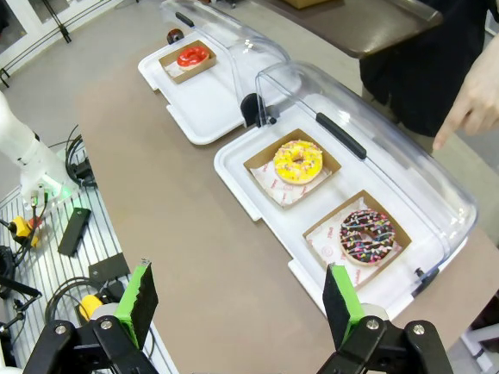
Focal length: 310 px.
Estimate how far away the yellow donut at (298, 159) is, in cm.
60.7
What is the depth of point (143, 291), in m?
0.124
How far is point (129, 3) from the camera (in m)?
3.328
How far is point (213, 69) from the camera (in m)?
0.836
